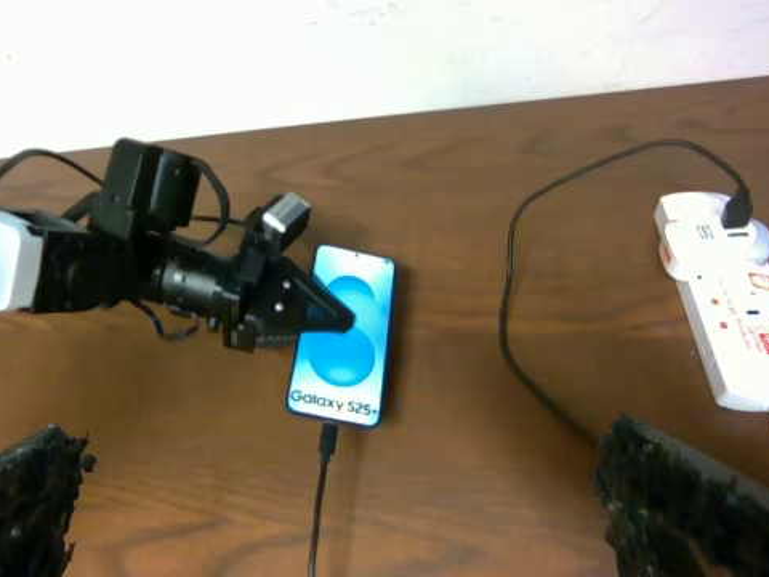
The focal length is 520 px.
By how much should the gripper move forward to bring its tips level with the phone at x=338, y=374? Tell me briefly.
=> 10.9 in from the fingertips.
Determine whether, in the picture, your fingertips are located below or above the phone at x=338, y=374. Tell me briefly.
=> In the picture, the fingertips are below the phone at x=338, y=374.
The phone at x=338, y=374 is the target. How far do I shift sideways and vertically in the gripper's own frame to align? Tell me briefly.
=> Shift 0.4 in right and 6.5 in down.
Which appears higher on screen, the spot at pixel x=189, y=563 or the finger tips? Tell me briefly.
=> In the image, the finger tips appear higher than the spot at pixel x=189, y=563.
